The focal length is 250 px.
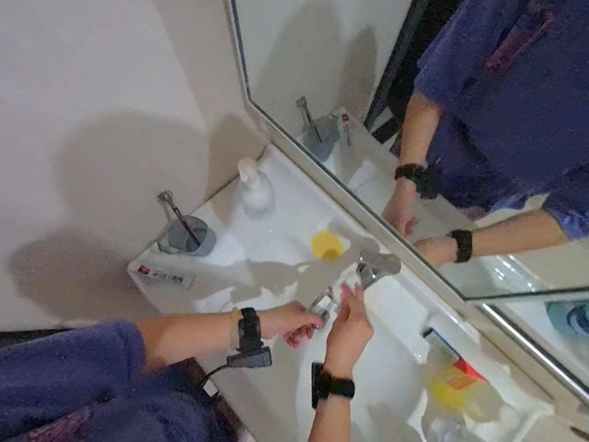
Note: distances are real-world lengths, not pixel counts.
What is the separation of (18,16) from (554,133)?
70.6cm

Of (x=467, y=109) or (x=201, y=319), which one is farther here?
(x=467, y=109)

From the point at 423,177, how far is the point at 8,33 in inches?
24.46

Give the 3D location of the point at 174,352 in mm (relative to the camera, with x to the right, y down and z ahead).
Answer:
(-174, 190, 366)

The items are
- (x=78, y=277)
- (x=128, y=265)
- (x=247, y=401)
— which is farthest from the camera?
(x=247, y=401)

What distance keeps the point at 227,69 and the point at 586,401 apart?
65.4 cm

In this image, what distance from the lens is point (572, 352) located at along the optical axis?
256 mm

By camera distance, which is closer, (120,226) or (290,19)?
(290,19)

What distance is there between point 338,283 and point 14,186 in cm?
49.4

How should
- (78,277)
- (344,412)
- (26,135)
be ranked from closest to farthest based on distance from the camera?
(26,135)
(344,412)
(78,277)

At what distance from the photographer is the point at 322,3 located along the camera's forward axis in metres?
0.468

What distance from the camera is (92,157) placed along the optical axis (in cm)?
36.2

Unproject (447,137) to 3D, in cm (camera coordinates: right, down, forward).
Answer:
(30.5, -16.7, 50.3)

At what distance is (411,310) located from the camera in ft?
1.906

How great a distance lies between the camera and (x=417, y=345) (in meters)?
0.554

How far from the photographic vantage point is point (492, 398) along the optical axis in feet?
1.343

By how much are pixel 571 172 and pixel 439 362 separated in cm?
41.8

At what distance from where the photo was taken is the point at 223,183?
2.067 ft

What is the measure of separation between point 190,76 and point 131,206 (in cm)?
27.4

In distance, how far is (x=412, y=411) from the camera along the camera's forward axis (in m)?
0.513

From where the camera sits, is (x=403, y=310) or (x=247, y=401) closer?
(x=403, y=310)

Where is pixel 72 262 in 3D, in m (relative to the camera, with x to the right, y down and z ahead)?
(-0.415, 0.078, 0.473)

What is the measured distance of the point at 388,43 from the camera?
2.308ft
